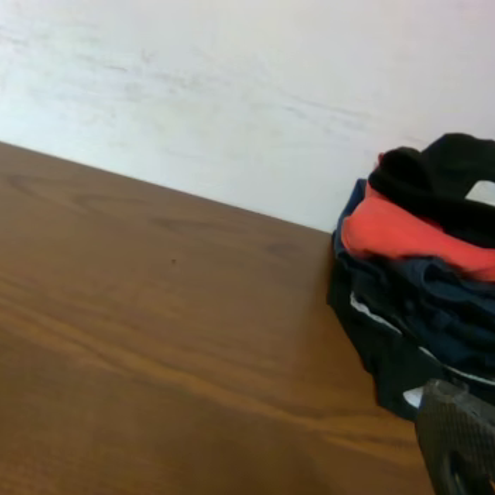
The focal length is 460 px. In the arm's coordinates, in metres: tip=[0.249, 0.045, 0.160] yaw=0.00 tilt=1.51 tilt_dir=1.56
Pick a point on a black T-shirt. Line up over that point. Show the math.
Black T-shirt: at (487, 178)
Where the gripper would land: below the picture
Gap right in the picture ≈ 0.259 m
Gap up in the picture ≈ 0.307 m
Picture right, in the arm's axes = (cos(yaw), sin(yaw)) = (cos(0.00), sin(0.00)) = (1.000, 0.000)
Picture up, in the arm's axes = (-sin(yaw), cos(yaw)) = (0.000, 1.000)
Move = gap right × picture right + gap up × picture up = 0.259 × (1.000, 0.000) + 0.307 × (0.000, 1.000) = (0.259, 0.307) m
Goal = tip + move = (0.249, 0.045) + (0.259, 0.307) = (0.508, 0.352) m
Length of the move = √(0.259² + 0.307²) = 0.402 m
Lined up before moving (within 0.02 m)? 0.402 ≥ 0.02, so no
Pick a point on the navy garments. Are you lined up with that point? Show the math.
Navy garments: at (474, 332)
Where the gripper would land: below the picture
Gap right in the picture ≈ 0.232 m
Gap up in the picture ≈ 0.205 m
Picture right, in the arm's axes = (cos(yaw), sin(yaw)) = (cos(0.00), sin(0.00)) = (1.000, 0.000)
Picture up, in the arm's axes = (-sin(yaw), cos(yaw)) = (0.000, 1.000)
Move = gap right × picture right + gap up × picture up = 0.232 × (1.000, 0.000) + 0.205 × (0.000, 1.000) = (0.232, 0.205) m
Goal = tip + move = (0.249, 0.045) + (0.232, 0.205) = (0.481, 0.250) m
Length of the move = √(0.232² + 0.205²) = 0.310 m
Lined up (within 0.02 m)? 0.310 ≥ 0.02, so no
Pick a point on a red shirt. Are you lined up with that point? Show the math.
Red shirt: at (433, 241)
Where the gripper would land: below the picture
Gap right in the picture ≈ 0.212 m
Gap up in the picture ≈ 0.267 m
Picture right, in the arm's axes = (cos(yaw), sin(yaw)) = (cos(0.00), sin(0.00)) = (1.000, 0.000)
Picture up, in the arm's axes = (-sin(yaw), cos(yaw)) = (0.000, 1.000)
Move = gap right × picture right + gap up × picture up = 0.212 × (1.000, 0.000) + 0.267 × (0.000, 1.000) = (0.212, 0.267) m
Goal = tip + move = (0.249, 0.045) + (0.212, 0.267) = (0.461, 0.312) m
Length of the move = √(0.212² + 0.267²) = 0.341 m
Lined up (within 0.02 m)? 0.341 ≥ 0.02, so no
